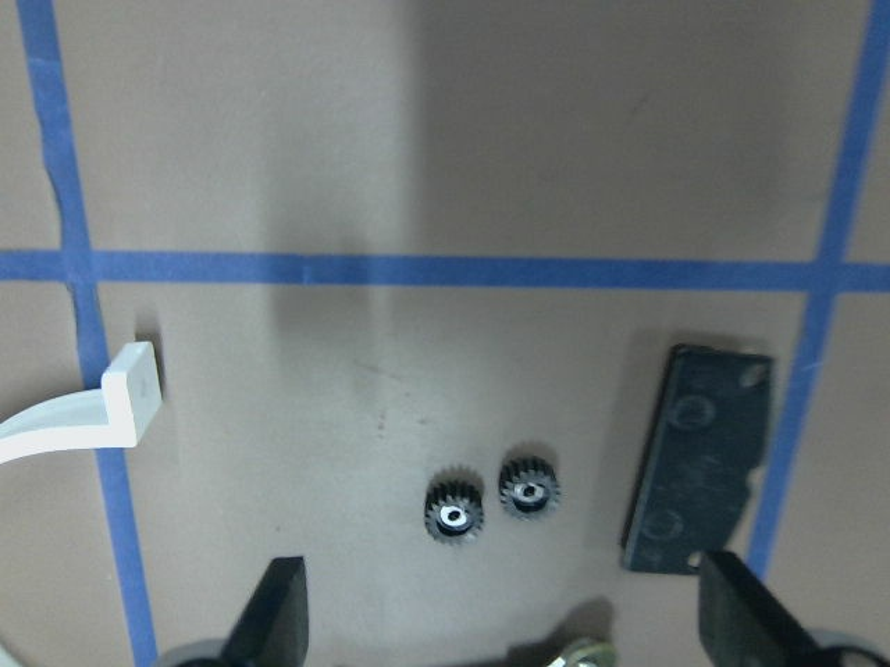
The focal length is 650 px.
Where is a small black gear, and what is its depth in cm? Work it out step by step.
Position in the image: (530, 487)
Edge pixels: (529, 457), (529, 519)
Size in pixels = 519 − 457 = 62 px
True size ≈ 2.2 cm
Distance = focal length × true size / size in pixels = 650 × 2.2 / 62 = 23.1 cm
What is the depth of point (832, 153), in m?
0.20
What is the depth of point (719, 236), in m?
0.21
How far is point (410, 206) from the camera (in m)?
0.20
